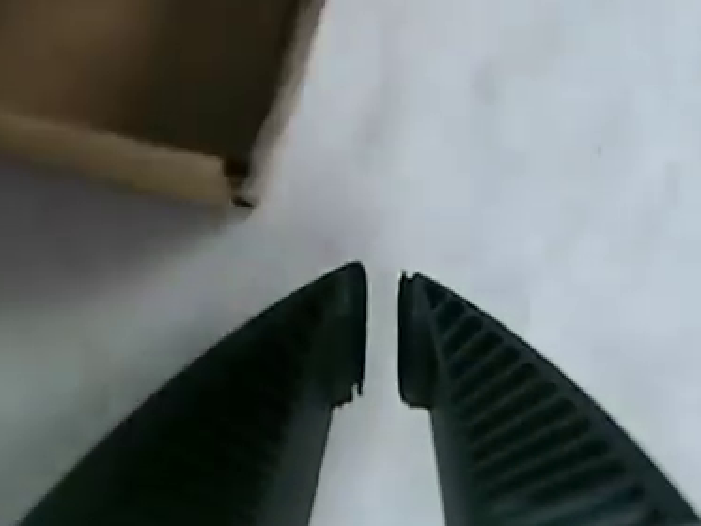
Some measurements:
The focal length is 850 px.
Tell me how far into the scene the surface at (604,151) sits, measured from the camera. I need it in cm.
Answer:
Approximately 15.9 cm.
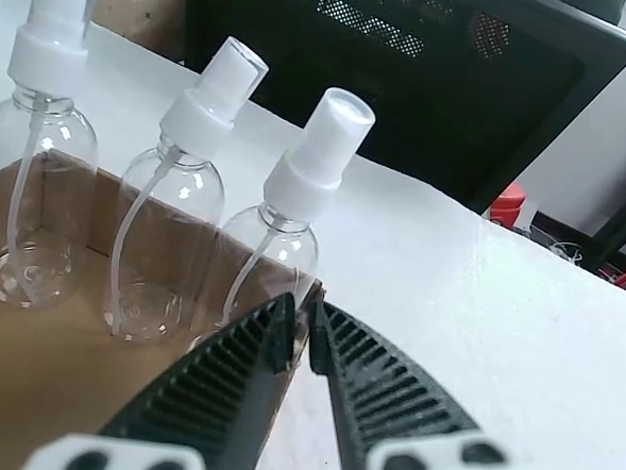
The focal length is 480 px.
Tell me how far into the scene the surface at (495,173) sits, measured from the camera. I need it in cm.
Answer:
Approximately 58.1 cm.
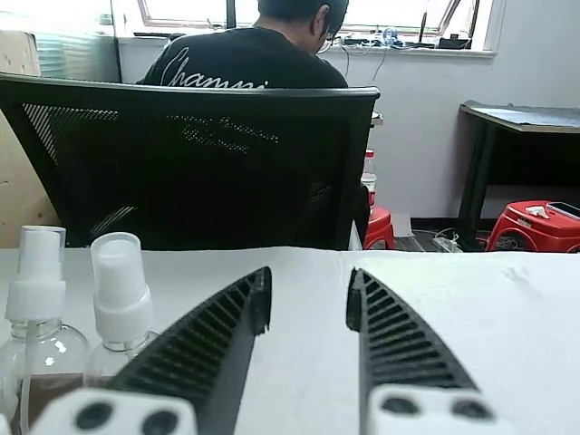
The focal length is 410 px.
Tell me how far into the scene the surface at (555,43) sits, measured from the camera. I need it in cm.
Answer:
Approximately 198.8 cm.
